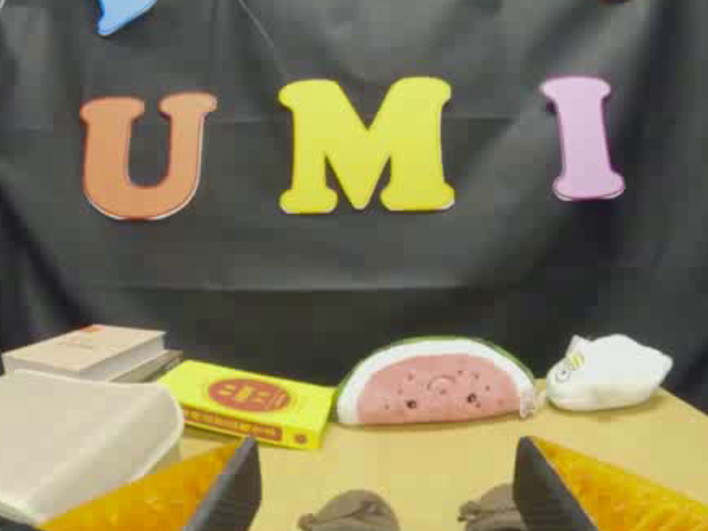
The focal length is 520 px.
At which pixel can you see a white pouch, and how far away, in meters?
(606, 373), 0.707 meters

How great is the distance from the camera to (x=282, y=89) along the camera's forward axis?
1087 mm

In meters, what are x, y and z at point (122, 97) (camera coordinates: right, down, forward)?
(-0.579, -0.449, 1.128)

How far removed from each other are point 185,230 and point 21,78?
705 millimetres

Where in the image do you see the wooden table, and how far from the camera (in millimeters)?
[392,462], 649 millimeters

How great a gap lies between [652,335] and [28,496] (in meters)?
1.183

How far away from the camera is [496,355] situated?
76.3 cm

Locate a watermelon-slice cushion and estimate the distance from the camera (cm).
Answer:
(436, 382), 74.2 cm

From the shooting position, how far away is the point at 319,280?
3.573 ft

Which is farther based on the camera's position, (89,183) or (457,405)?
(89,183)

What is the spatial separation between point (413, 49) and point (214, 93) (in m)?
0.468

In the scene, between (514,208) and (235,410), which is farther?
(514,208)

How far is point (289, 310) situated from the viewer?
3.582ft

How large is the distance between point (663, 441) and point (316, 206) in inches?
32.58

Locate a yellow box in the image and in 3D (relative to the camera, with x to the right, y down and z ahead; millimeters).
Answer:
(250, 402), at (-156, 234, 743)

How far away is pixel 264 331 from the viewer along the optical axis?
1.096m

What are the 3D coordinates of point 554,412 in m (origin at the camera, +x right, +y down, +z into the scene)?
(0.317, 0.281, 0.775)

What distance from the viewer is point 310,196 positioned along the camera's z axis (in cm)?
109.3

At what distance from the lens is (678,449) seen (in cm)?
56.3

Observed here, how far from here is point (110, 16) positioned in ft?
3.713

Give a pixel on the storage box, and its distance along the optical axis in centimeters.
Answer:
(26, 449), 30.7 centimeters
